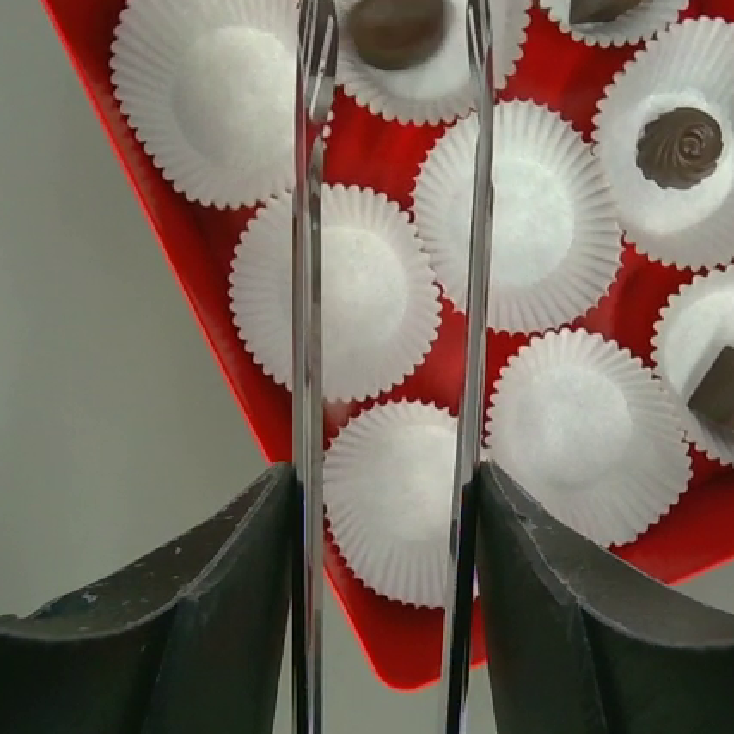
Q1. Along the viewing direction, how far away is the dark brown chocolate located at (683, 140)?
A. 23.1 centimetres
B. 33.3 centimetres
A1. A

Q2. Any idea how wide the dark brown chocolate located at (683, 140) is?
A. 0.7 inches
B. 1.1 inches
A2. B

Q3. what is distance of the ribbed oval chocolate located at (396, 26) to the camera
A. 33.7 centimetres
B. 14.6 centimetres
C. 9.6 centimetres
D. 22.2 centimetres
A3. D

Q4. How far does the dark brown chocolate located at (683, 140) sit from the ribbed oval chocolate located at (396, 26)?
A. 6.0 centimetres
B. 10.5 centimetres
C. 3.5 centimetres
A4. B

